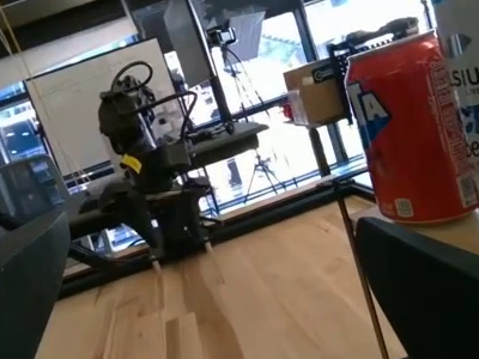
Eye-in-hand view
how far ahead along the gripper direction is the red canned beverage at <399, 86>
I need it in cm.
14.9 centimetres

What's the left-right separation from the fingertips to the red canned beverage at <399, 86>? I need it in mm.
124 millimetres right

